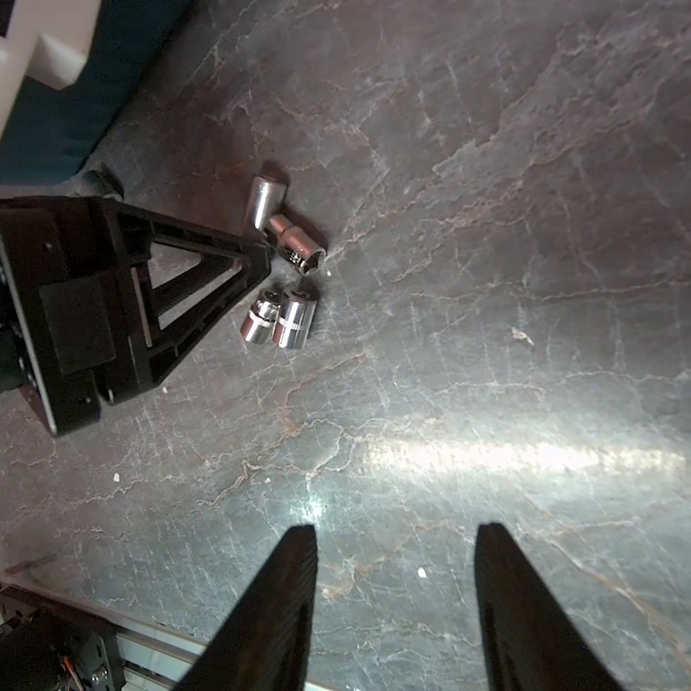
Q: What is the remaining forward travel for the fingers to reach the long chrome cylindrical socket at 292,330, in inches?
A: about 4.7 in
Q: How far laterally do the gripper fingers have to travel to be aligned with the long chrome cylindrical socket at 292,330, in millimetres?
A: 50 mm left
